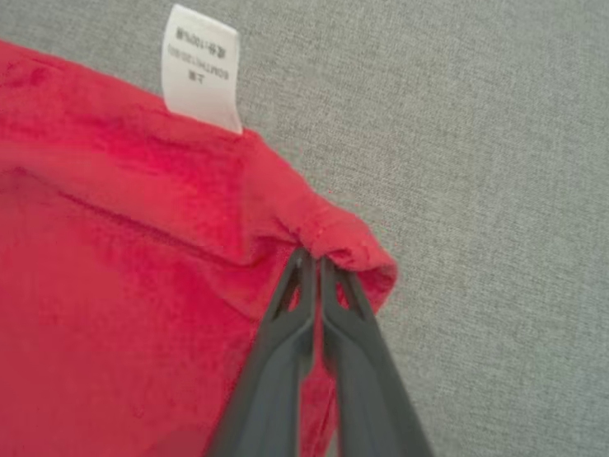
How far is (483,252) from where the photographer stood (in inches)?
7.00

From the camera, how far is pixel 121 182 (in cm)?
15.3

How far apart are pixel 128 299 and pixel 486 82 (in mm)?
190

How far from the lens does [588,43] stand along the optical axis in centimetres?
21.8

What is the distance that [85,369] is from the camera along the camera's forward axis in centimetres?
14.5

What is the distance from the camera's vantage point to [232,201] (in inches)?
6.19

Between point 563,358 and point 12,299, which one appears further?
point 563,358

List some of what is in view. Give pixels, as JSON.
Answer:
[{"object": "white tag", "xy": [202, 69]}]

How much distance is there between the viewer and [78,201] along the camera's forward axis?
153 mm

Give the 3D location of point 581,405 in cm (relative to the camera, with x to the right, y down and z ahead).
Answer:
(11.8, 7.6, 17.2)

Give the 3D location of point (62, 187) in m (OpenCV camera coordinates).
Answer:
(-0.092, -0.015, 0.151)

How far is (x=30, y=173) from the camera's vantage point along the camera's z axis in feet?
0.495

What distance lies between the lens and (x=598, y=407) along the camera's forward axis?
0.173 metres

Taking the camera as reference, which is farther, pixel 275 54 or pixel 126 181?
pixel 275 54

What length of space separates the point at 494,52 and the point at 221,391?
0.203 metres

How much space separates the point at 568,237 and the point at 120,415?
0.202 metres

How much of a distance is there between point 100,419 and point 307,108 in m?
0.146
